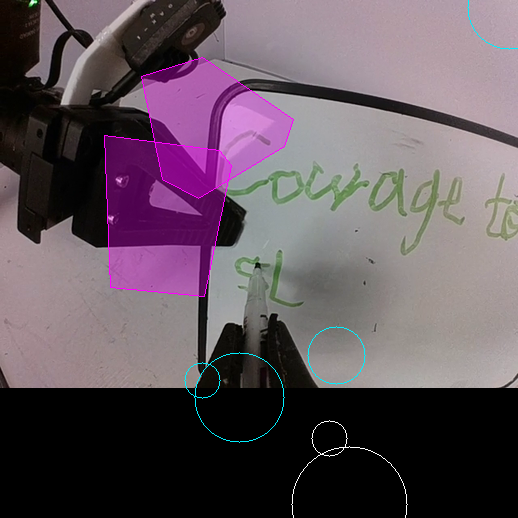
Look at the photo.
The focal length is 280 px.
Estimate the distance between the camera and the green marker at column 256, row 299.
It's roughly 10.9 cm from the lens.

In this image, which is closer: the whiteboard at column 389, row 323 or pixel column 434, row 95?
The whiteboard at column 389, row 323 is closest.

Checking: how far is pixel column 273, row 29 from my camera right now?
Pixel column 273, row 29 sits about 59.4 cm away.

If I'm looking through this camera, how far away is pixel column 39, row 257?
The camera is 26.8 cm from pixel column 39, row 257.

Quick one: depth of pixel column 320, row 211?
The depth is 13.4 cm.

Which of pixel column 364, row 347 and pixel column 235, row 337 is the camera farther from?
pixel column 364, row 347

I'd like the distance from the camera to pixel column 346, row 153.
The camera is 12.6 cm from pixel column 346, row 153.

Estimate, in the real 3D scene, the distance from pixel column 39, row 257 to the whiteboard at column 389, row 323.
Close to 36.6 cm.

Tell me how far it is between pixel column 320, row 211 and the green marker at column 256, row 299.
About 5.3 cm.

